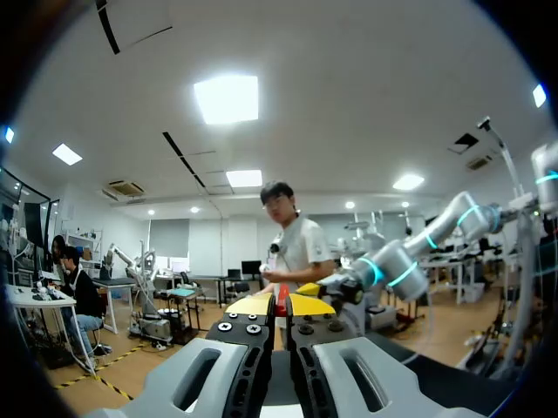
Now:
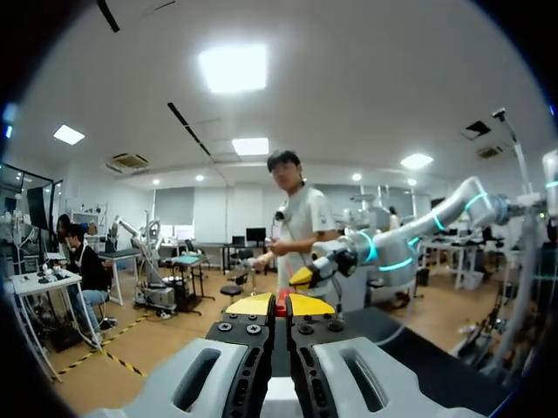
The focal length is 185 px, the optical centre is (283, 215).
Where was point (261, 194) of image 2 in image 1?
[255, 226]
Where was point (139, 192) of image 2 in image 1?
[135, 222]
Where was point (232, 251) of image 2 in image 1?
[228, 284]
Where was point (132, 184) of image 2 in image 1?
[127, 212]
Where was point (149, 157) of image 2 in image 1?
[145, 186]
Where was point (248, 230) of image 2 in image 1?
[243, 263]
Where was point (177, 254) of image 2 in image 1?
[172, 286]
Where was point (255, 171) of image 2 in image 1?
[248, 203]
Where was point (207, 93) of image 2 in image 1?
[201, 124]
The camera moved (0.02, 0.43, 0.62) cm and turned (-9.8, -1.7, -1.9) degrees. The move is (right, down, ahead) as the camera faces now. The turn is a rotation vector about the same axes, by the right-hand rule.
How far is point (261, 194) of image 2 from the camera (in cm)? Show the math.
In image 1: (255, 226)
Lens distortion: small
Without the rotation = (255, 226) rotated by (9.8, 1.7, 1.9) degrees = (261, 193)
Disparity in y = 193 − 194 = -1 px, too small to triangulate
Depth ≈ 506.3 cm
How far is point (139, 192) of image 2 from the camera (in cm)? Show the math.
In image 1: (135, 222)
Lens distortion: too large to triangulate
Depth ≈ 438.3 cm
